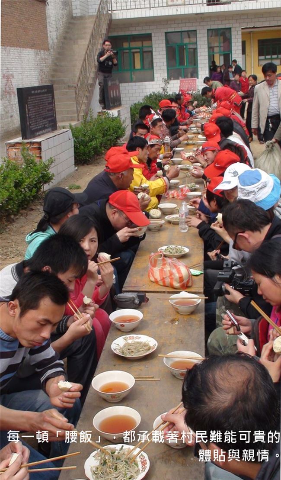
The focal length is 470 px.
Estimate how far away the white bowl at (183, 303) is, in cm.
306.1
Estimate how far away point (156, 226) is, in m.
4.750
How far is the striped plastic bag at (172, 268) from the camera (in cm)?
345.7
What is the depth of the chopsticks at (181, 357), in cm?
245.6
